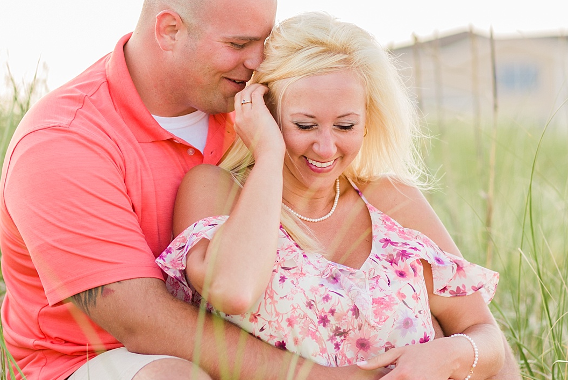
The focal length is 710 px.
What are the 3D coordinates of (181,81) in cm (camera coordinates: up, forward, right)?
(40, 263, -38)

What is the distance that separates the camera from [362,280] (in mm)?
2346

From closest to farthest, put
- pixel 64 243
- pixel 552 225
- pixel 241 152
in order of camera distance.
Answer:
pixel 64 243
pixel 241 152
pixel 552 225

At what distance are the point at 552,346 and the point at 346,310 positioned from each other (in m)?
1.20

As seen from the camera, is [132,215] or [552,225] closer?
[132,215]

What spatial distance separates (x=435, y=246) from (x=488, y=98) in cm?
193

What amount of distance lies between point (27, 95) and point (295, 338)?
99.7 inches

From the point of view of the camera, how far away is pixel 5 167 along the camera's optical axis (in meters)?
2.35

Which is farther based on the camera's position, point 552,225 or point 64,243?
point 552,225

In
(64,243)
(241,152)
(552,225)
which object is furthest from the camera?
(552,225)

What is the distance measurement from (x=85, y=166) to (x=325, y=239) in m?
0.86

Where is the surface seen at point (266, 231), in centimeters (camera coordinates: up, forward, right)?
(-12, 213, -5)

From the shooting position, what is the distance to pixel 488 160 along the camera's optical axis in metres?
6.95

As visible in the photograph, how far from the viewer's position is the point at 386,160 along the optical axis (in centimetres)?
272

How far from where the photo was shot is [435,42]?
4.14 m

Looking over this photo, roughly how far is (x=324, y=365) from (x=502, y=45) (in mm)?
24828

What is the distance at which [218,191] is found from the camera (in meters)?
2.38

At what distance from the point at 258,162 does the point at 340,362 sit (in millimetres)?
669

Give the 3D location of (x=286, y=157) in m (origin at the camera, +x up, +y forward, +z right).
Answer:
(0.12, 2.57, 0.01)

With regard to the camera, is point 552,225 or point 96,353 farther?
point 552,225

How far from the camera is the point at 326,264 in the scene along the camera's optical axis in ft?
7.73

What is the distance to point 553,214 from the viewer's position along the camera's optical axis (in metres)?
4.85

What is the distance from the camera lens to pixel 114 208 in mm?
2217
